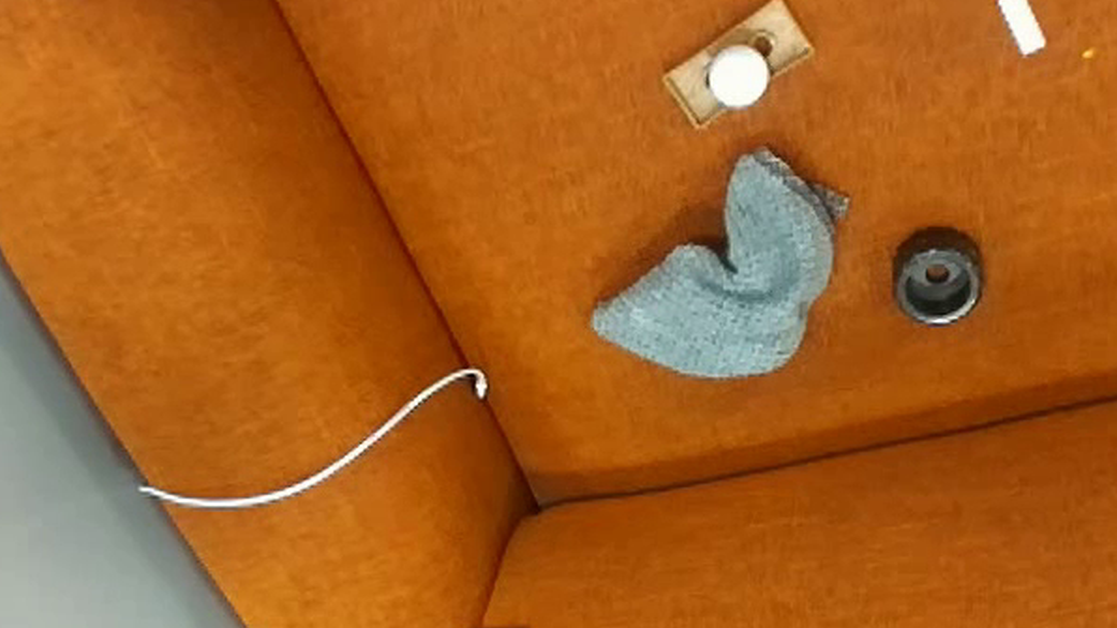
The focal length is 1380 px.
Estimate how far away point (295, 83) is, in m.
0.96
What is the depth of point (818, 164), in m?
0.93
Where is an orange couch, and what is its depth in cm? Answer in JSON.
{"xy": [911, 589], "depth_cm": 92.4}
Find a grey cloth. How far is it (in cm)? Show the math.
Pixel: (711, 317)
Edges: (660, 366), (830, 191)
Size in pixels = √((830 - 660)² + (366 - 191)²) = 244 px
Physical size ≈ 16.8 cm
Depth = focal length × physical size / size in pixels = 1380 × 16.8 / 244 = 95.0 cm
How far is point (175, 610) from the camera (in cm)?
111.4
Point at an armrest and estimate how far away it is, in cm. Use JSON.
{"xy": [120, 102], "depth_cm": 86.8}
